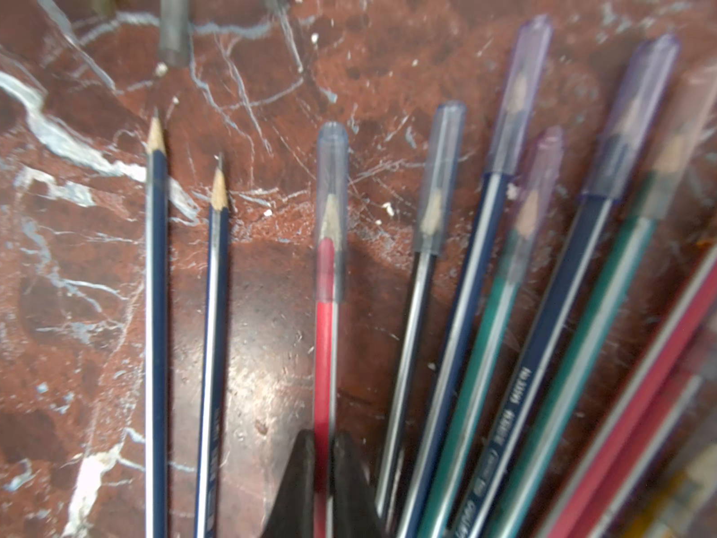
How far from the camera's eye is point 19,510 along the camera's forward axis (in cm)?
10.9

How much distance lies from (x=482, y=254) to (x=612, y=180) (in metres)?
0.04

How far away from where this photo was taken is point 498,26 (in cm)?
11.0

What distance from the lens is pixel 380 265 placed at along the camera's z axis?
0.361 feet

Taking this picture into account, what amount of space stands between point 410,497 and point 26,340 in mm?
161

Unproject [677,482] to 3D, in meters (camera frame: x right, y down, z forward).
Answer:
(0.098, 0.062, 0.106)

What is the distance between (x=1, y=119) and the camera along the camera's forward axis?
0.356 feet

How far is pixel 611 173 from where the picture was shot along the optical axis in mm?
102

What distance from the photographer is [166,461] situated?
107 millimetres

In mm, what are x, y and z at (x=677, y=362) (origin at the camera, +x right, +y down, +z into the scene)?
(95, 26, 104)

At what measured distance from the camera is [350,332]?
0.11 meters

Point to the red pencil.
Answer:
(324, 353)

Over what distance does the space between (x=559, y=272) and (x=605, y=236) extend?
2.1cm

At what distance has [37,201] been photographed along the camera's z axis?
109 millimetres

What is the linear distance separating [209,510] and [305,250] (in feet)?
0.32
